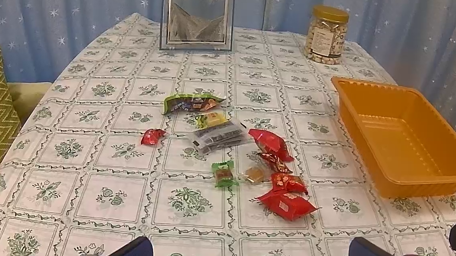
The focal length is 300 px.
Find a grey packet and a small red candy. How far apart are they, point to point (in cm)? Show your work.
Grey packet: at (218, 136), depth ≈ 42.9 cm
Small red candy: at (152, 136), depth ≈ 42.1 cm
Offset in the image plane ≈ 9.7 cm
Depth offset = 42.9 − 42.1 = 0.8 cm
Total distance = √(offset in the image plane² + depth offset²) = √(9.7² + 0.8²) = 9.7 cm
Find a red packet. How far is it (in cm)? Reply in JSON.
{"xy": [286, 204], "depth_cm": 34.6}
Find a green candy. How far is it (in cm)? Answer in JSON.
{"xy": [224, 174], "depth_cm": 38.6}
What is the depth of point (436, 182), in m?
0.347
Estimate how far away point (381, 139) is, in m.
0.515
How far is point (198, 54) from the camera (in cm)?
68.0
